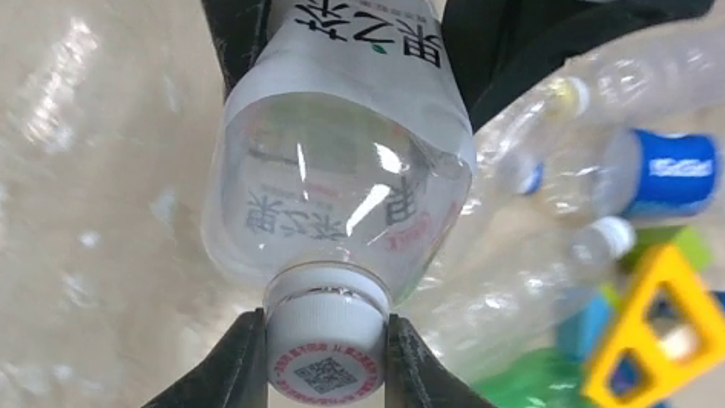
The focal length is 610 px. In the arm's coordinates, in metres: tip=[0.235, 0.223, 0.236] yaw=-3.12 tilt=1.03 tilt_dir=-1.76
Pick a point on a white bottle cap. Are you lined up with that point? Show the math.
White bottle cap: pixel (616, 230)
Spot straight below the gripper: (328, 331)
Offset right in the image ~ 0.279 m
Offset up in the image ~ 0.072 m
Image right, in the arm's axes = (cos(yaw), sin(yaw)) = (cos(-3.12), sin(-3.12)) = (-1.000, -0.022)
Image up, in the arm's axes = (-sin(yaw), cos(yaw)) = (0.022, -1.000)
Move = offset right * image right + offset up * image up = 0.279 * (-1.000, -0.022) + 0.072 * (0.022, -1.000) = (-0.277, -0.078) m
Target = tip + move = (0.235, 0.223) + (-0.277, -0.078) = (-0.042, 0.145) m
Length of the move = sqrt((-0.277)**2 + (-0.078)**2) = 0.288 m
Lined up (within 0.02 m)? 0.288 >= 0.02, so no
